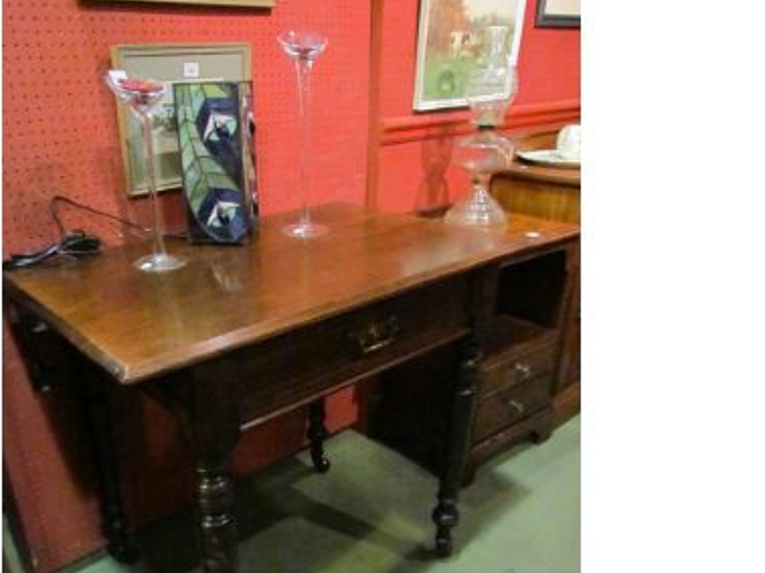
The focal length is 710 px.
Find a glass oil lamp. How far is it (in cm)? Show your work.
Pixel: (486, 138)
Edge pixels: (474, 225), (498, 27)
Span in the image = √((498 − 474)² + (225 − 27)²) = 199 px
True span ≈ 50.0 cm
Distance = focal length × true span / span in the image = 710 × 50.0 / 199 = 178.4 cm
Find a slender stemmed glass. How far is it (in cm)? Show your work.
Pixel: (304, 65)
Edge pixels: (302, 31), (306, 235)
Span in the image = √((306 − 302)² + (235 − 31)²) = 204 px
True span ≈ 37.3 cm
Distance = focal length × true span / span in the image = 710 × 37.3 / 204 = 129.8 cm
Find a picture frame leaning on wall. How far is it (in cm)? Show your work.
Pixel: (164, 116)
Edge pixels: (124, 189), (199, 45)
Span in the image = √((199 − 124)² + (189 − 45)²) = 162 px
True span ≈ 31.2 cm
Distance = focal length × true span / span in the image = 710 × 31.2 / 162 = 136.7 cm
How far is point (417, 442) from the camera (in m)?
1.983
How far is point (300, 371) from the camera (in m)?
1.112
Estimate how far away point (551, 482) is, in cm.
192.7
